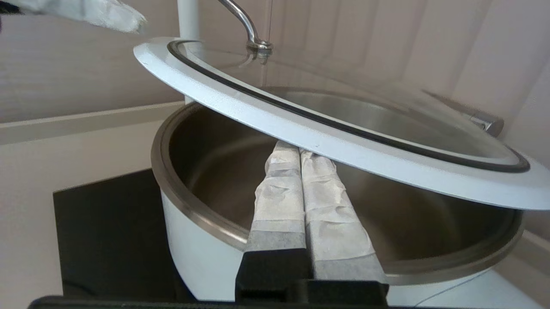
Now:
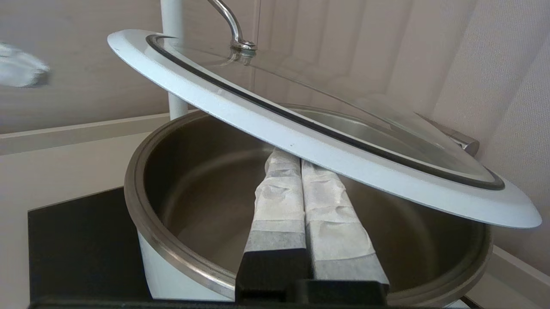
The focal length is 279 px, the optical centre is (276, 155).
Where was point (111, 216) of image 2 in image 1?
[132, 198]
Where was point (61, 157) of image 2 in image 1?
[79, 143]
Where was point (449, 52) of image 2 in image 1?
[471, 31]
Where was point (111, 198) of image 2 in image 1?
[134, 180]
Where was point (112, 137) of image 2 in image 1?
[128, 125]
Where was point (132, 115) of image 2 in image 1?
[146, 103]
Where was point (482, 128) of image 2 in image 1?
[506, 107]
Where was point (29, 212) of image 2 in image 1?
[54, 193]
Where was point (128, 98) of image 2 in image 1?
[142, 86]
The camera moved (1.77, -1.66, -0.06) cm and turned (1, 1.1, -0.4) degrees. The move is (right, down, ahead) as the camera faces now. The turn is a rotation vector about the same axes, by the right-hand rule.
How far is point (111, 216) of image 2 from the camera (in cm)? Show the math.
Match in image 1: (132, 198)
Lens distortion: small
Without the rotation = (132, 198) rotated by (-1, -1.1, 0.4) degrees = (124, 202)
Parallax in y = 202 - 216 = -14 px
Pixels from centre = 202 - 155 = 47 px
Depth = (focal length * move down - pixels from centre * move ahead) / parallax = (279 * (-1.66) - 47 * (-0.06)) / (-14) = (-463.14 - (-2.82)) / (-14) = -460.32 / (-14) = 32.9 cm
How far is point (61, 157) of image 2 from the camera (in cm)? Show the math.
Match in image 1: (79, 143)
Lens distortion: small
Without the rotation = (79, 143) rotated by (-1, -1.1, 0.4) degrees = (71, 146)
Parallax in y = 146 - 157 = -11 px
Pixels from centre = 146 - 155 = -9 px
Depth = (focal length * move down - pixels from centre * move ahead) / parallax = (279 * (-1.66) - (-9) * (-0.06)) / (-11) = (-463.14 - 0.54) / (-11) = -463.68 / (-11) = 42.2 cm
